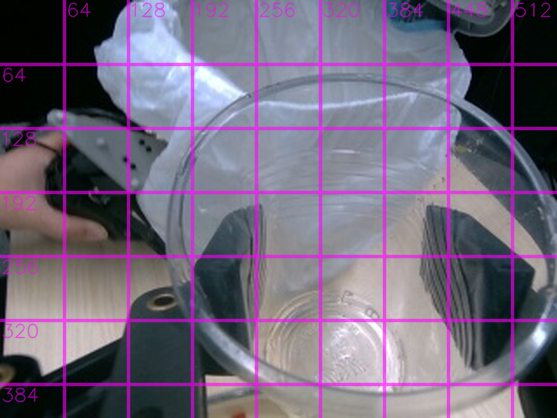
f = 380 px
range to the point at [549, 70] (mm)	1407
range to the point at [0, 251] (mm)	1131
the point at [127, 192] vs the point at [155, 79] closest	point at [155, 79]
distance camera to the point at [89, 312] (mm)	360
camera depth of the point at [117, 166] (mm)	277
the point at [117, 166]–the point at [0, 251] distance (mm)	1094
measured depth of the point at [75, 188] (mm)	308
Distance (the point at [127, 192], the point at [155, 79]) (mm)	124
